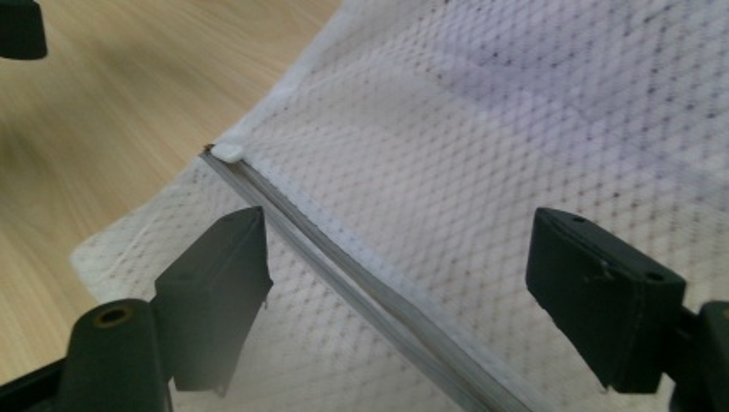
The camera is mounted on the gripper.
pixel <566, 28> depth estimate - 162mm
farther item, pixel <453, 186> vs pixel <506, 318> - pixel <453, 186>
depth at pixel <193, 297> - 64mm
nearer item, pixel <172, 363> vs pixel <375, 143> - pixel <172, 363>
camera depth of pixel <566, 392> - 124mm
pixel <193, 297>–pixel <566, 392> distance - 123mm
